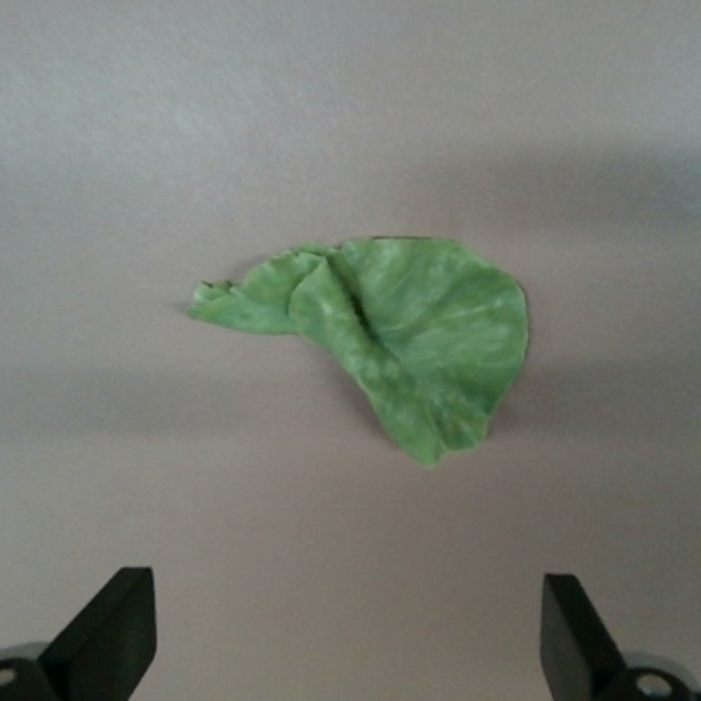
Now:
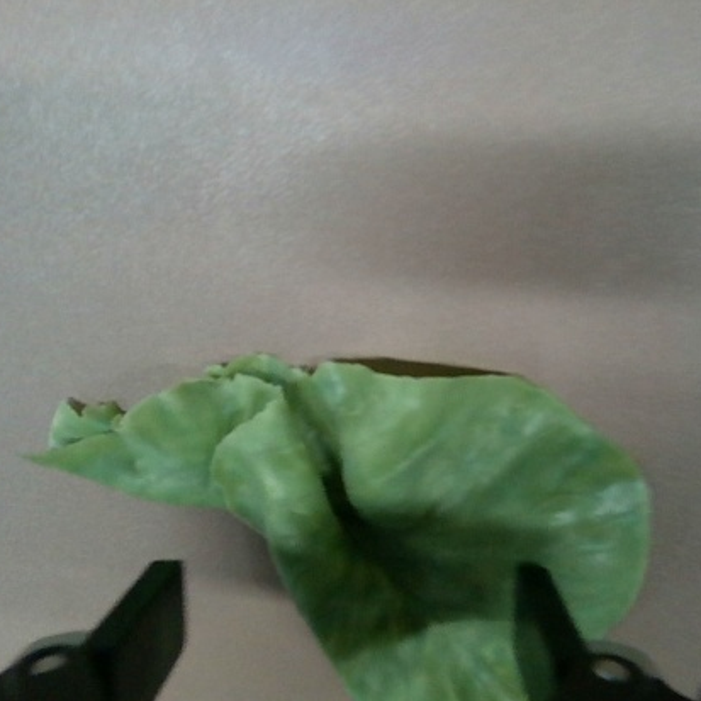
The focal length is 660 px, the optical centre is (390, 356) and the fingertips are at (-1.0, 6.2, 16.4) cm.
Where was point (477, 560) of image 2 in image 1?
[438, 339]
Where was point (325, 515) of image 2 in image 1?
[355, 320]
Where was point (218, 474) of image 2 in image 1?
[293, 309]
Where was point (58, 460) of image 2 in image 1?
[202, 314]
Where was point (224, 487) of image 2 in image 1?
[297, 318]
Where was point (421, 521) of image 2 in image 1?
[406, 319]
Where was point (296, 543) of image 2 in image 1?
[341, 336]
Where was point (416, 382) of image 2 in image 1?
[396, 241]
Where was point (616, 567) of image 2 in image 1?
[512, 336]
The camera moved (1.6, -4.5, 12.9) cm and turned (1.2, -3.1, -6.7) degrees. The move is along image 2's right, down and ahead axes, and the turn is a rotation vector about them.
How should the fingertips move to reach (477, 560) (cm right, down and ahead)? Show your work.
In image 1: (438, 339)
Lens distortion: small
Corrected for the turn = (438, 339) rotated by (-1.2, 3.1, 6.7) degrees = (475, 361)
Disparity in y = 361 - 560 = -199 px
Pixels from centre = 361 - 356 = 5 px
Depth = (focal length * move down - pixels from centre * move ahead) / disparity = (660 * (-4.5) - 5 * 12.9) / (-199) = (-2970 - 64.5) / (-199) = -3034.5 / (-199) = 15.2 cm
Right of the camera = (x - centre x) * depth / focal length = (477 - 390) * 15.2 / 660 = 2.0 cm
Down from the camera = (y - centre y) * depth / focal length = (560 - 356) * 15.2 / 660 = 4.7 cm
Offset = (right, down, depth) - fingertips = (2.0, 4.7, 15.2) - (-1.0, 6.2, 16.4) = (3.0, -1.5, -1.2) cm
Between the fingers? maybe
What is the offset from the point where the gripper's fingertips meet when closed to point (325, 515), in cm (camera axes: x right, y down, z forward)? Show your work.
In image 1: (355, 320)
Lens distortion: small
Corrected for the turn = (355, 320) rotated by (-1.2, 3.1, 6.7) degrees = (394, 332)
Disparity in y = 332 - 515 = -183 px
Pixels from centre = 332 - 356 = -24 px
Depth = (focal length * move down - pixels from centre * move ahead) / disparity = (660 * (-4.5) - (-24) * 12.9) / (-183) = (-2970 - (-309.6)) / (-183) = -2660.4 / (-183) = 14.5 cm
Right of the camera = (x - centre x) * depth / focal length = (325 - 390) * 14.5 / 660 = -1.4 cm
Down from the camera = (y - centre y) * depth / focal length = (515 - 356) * 14.5 / 660 = 3.5 cm
Offset = (right, down, depth) - fingertips = (-1.4, 3.5, 14.5) - (-1.0, 6.2, 16.4) = (-0.4, -2.7, -1.9) cm
Between the fingers? no
